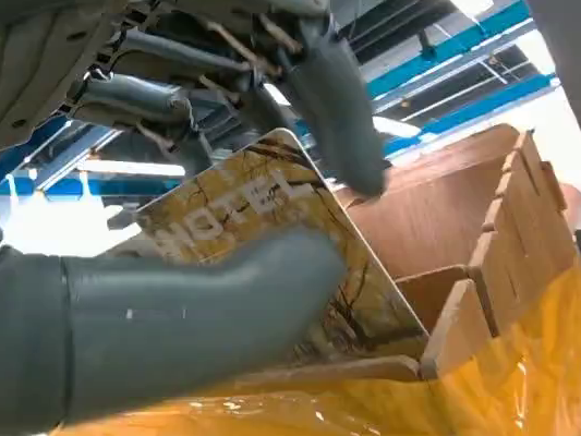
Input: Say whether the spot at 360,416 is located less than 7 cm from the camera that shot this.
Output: No
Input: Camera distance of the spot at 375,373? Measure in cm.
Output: 10.2 cm
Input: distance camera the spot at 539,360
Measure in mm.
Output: 133 mm
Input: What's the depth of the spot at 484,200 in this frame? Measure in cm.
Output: 22.1 cm
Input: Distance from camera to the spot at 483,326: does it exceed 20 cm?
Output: No
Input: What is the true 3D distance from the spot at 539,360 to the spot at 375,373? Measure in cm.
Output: 6.1 cm
